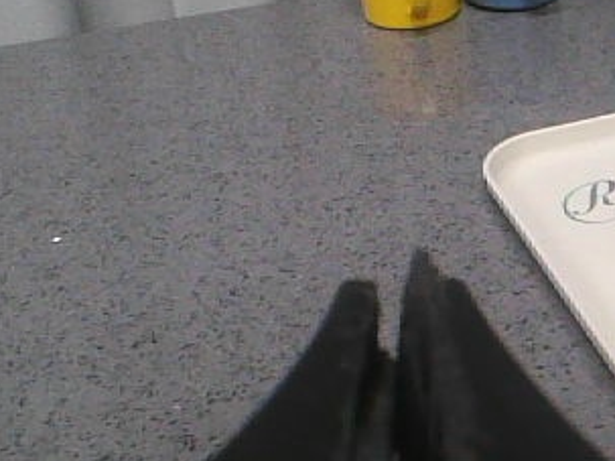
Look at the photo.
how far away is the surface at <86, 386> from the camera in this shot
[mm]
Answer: Approximately 389 millimeters.
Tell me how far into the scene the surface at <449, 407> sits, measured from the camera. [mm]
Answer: Approximately 89 millimeters.
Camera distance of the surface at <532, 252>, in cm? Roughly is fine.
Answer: Approximately 40 centimeters.
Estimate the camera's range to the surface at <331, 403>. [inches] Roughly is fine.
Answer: Approximately 4 inches.
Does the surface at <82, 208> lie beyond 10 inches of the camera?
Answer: Yes.
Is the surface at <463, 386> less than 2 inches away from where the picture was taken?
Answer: No.
